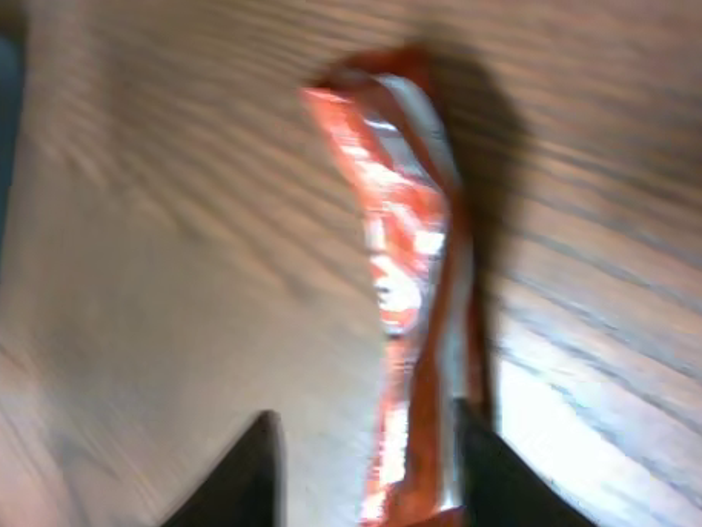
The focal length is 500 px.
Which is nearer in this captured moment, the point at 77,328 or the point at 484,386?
the point at 484,386

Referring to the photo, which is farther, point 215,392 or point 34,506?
point 34,506

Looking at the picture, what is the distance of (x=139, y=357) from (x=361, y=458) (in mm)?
166

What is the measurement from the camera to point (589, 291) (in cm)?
15.5

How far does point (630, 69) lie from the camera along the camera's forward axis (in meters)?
0.144

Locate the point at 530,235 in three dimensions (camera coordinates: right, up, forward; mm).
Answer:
(59, 9, 164)

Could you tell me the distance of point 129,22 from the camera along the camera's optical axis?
0.947 ft

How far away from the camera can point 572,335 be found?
158mm

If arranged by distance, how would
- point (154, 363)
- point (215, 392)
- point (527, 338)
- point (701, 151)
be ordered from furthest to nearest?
point (154, 363)
point (215, 392)
point (527, 338)
point (701, 151)

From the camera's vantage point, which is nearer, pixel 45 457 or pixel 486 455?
pixel 486 455

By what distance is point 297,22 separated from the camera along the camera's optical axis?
0.215 m

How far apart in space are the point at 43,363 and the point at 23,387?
0.158ft

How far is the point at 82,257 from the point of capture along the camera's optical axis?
13.37 inches

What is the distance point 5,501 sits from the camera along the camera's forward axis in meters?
0.453

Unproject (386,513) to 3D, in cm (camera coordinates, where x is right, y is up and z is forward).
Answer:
(1.1, -7.6, 15.1)

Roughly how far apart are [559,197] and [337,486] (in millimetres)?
153

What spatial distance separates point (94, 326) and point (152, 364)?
6.9 cm

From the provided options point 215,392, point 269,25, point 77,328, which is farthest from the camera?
point 77,328

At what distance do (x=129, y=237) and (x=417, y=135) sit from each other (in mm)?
217

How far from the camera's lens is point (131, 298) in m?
0.307

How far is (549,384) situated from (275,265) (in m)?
0.128

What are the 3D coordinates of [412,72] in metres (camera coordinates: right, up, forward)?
(0.021, 0.065, 0.170)

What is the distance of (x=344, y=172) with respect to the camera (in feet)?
0.677
